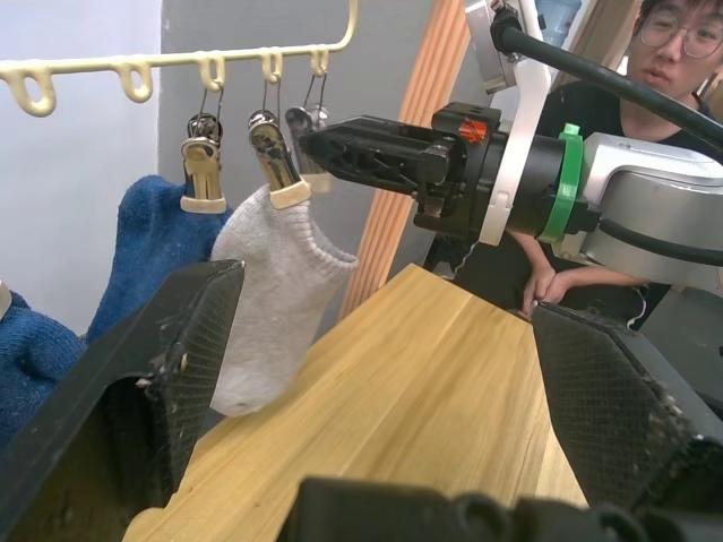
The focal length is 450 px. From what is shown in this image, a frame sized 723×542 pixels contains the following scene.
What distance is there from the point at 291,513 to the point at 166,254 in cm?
20.2

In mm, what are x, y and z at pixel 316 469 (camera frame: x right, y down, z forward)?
(-36, 154, 347)

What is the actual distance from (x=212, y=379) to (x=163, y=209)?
0.16 metres

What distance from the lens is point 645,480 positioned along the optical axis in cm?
6.7

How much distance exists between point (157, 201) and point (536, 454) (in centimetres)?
36.6

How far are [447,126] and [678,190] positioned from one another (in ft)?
0.32

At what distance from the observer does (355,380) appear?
0.44 metres

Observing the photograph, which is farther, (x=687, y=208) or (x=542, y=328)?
(x=687, y=208)

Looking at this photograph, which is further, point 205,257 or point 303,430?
point 303,430

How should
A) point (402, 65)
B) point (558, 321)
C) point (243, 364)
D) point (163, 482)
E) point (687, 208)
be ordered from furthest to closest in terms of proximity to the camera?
point (402, 65), point (243, 364), point (687, 208), point (558, 321), point (163, 482)

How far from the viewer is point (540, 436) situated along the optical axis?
414 mm

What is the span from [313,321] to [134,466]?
0.760 feet

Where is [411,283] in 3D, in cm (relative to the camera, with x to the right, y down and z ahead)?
(6.7, 1.8, 63.1)

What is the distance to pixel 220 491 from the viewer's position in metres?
0.32

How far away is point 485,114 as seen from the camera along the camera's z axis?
209 millimetres

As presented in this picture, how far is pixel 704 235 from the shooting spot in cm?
18.4

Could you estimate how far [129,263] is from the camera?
8.85 inches

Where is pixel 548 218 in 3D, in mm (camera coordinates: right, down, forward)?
(84, -23, 203)

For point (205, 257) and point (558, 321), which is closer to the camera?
point (558, 321)

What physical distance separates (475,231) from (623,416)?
0.489ft

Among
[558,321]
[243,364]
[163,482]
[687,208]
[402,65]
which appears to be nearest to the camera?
[163,482]

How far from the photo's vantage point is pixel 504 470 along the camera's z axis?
37.6 centimetres

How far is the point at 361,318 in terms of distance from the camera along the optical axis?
21.27 inches
